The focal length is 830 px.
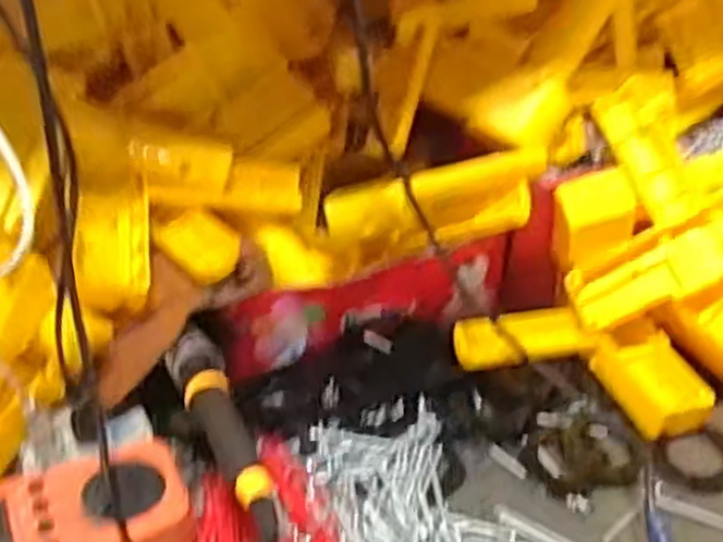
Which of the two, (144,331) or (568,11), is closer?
(144,331)

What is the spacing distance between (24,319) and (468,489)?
0.277 meters

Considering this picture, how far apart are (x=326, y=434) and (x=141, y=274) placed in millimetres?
150

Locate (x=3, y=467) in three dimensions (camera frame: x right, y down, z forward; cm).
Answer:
(-20.7, 11.4, 46.7)

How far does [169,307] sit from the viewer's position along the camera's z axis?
1.641ft

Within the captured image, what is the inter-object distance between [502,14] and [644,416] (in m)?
0.278

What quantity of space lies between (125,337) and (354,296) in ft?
0.483

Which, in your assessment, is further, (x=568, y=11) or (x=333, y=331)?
(x=568, y=11)

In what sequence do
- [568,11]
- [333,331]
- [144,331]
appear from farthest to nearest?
1. [568,11]
2. [333,331]
3. [144,331]

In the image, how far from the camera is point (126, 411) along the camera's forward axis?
0.499m

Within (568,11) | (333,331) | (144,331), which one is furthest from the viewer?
(568,11)

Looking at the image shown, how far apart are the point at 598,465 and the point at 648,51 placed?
31.6 centimetres

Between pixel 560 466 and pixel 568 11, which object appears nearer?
pixel 560 466

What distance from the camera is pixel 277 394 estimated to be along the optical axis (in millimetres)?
560

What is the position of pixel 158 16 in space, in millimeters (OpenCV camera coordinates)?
(-135, -167, 577)

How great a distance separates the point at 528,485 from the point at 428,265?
160mm

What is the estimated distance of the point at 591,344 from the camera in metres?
0.561

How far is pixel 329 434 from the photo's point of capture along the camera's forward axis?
0.515 m

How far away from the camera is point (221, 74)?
577 millimetres

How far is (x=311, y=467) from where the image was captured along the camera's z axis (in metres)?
0.491

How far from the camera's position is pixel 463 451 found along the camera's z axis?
512 mm

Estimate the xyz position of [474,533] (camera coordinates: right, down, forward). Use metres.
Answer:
(0.065, 0.151, 0.461)

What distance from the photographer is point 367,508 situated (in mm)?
467
